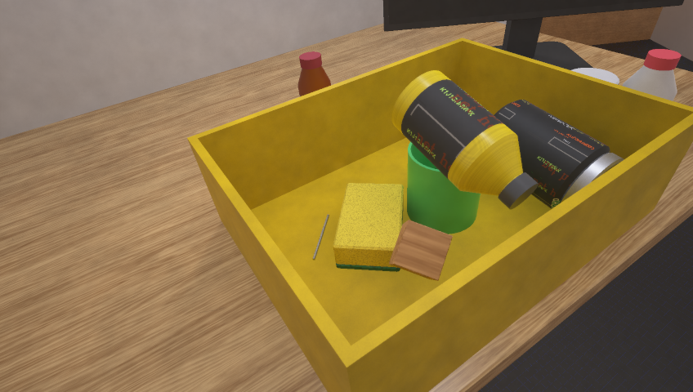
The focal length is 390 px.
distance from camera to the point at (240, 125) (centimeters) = 41.8
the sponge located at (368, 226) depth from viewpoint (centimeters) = 39.5
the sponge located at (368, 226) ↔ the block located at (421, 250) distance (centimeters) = 7.9
